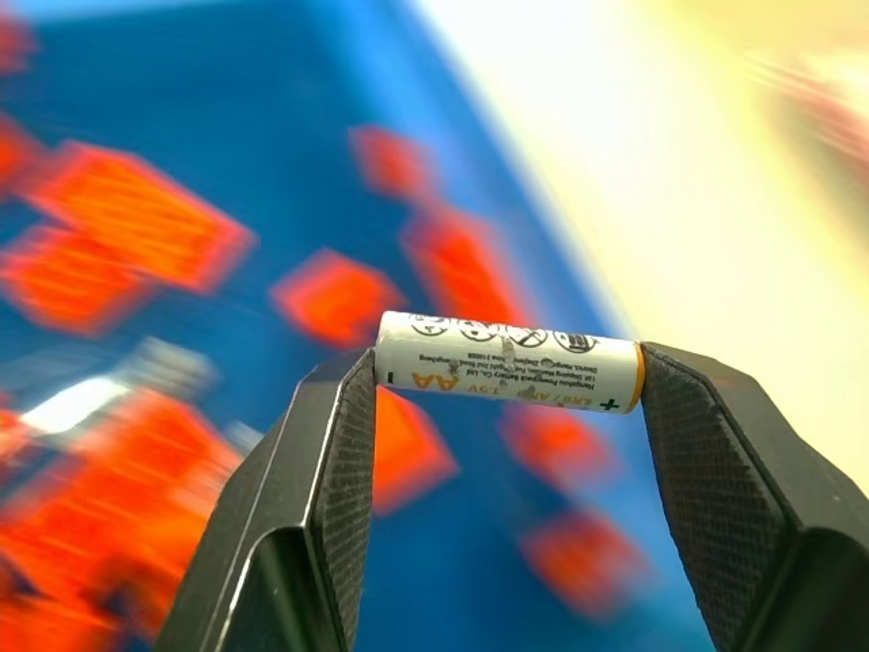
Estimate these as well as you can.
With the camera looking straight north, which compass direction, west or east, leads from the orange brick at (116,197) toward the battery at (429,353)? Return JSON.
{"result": "east"}

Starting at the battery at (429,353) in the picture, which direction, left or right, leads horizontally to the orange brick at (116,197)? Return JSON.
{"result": "left"}

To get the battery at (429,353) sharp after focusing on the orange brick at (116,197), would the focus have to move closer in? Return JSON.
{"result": "yes"}

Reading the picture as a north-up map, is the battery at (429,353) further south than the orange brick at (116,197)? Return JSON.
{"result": "yes"}

